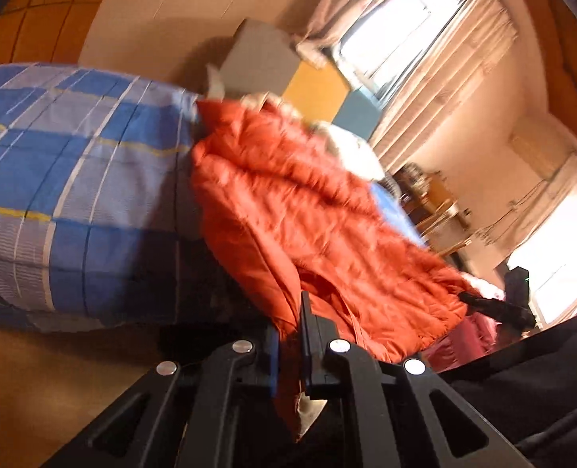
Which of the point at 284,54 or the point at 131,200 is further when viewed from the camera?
the point at 284,54

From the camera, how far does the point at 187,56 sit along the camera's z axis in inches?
43.34

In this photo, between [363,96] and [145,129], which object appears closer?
[145,129]

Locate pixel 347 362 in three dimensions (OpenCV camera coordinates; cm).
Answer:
(1.9, 4.1, 6.9)

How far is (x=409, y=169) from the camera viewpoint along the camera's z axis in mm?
2108

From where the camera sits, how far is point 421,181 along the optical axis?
2105mm

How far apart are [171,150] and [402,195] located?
2.218m

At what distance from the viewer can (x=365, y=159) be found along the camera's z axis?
127.4cm

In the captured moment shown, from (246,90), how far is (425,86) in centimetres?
134.1

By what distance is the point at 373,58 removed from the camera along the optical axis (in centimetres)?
143.1

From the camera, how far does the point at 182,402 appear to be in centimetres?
5.9

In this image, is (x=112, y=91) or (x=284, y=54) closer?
(x=112, y=91)

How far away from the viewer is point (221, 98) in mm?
748

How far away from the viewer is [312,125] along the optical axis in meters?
1.182

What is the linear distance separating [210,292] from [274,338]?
0.144 metres

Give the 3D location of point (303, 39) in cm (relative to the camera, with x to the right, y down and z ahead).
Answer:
(8.8, -107.4, 103.5)

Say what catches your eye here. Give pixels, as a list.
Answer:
- cluttered desk [433, 200]
- orange puffer jacket [306, 212]
- blue checked sheet [68, 172]

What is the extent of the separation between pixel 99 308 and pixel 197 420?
0.595 ft
